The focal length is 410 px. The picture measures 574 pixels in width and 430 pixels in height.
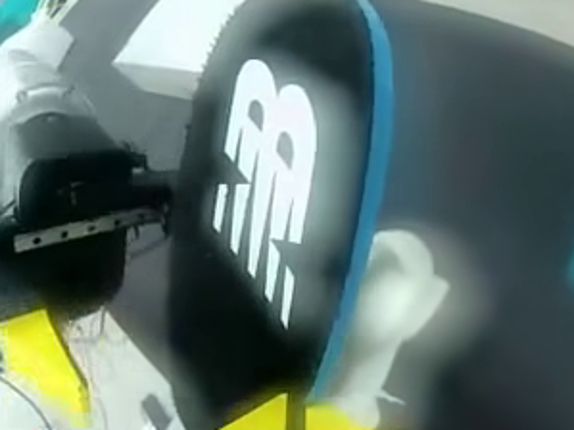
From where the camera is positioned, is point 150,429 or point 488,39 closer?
point 488,39

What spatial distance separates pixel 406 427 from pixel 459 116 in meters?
0.382

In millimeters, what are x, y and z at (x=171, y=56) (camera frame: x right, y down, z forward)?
(-188, -261, 611)

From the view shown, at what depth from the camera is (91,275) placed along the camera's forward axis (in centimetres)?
21.8

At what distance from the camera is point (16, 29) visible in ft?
4.324

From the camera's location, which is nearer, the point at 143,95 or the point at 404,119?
the point at 404,119

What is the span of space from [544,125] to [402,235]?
10.51 inches

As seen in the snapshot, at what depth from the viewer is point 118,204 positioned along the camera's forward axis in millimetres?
207

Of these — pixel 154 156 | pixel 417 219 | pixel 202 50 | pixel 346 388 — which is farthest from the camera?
pixel 154 156

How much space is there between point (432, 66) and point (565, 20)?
1.339 m

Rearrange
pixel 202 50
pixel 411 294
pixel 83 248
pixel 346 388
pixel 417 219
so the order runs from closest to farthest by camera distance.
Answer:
1. pixel 83 248
2. pixel 346 388
3. pixel 411 294
4. pixel 417 219
5. pixel 202 50

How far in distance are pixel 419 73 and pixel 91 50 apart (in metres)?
0.918

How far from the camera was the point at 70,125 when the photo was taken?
0.216m

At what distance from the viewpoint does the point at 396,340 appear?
37.5cm

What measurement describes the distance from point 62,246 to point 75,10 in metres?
1.446

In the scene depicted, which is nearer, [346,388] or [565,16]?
[346,388]

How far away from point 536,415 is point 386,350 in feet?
0.610

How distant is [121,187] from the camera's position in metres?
0.209

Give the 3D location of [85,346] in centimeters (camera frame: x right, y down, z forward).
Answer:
(-94.8, 59.3, 165.7)

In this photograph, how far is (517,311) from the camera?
37.4 centimetres

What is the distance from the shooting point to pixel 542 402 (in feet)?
1.078

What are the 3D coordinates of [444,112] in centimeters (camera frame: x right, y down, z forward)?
(20.2, -13.7, 48.9)

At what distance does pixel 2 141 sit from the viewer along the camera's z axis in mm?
215
